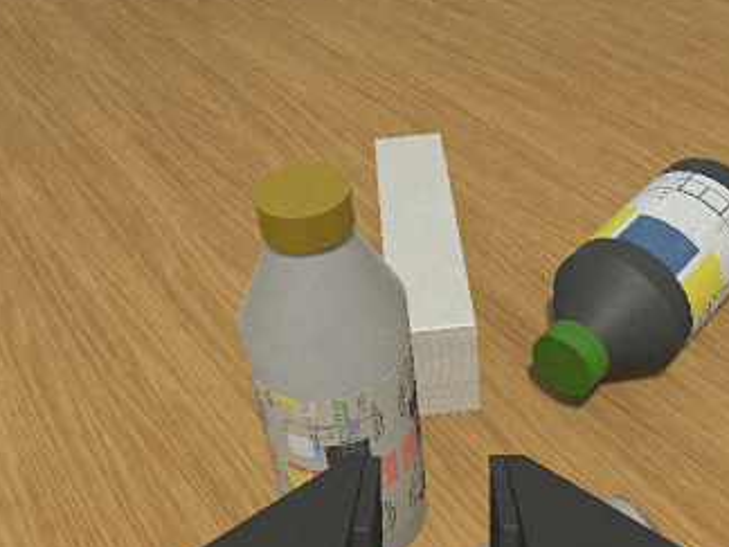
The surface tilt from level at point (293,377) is 89°.
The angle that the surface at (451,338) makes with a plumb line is 1°.
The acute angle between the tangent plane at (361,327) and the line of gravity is 27°.
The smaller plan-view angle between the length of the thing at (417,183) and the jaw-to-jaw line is 85°.
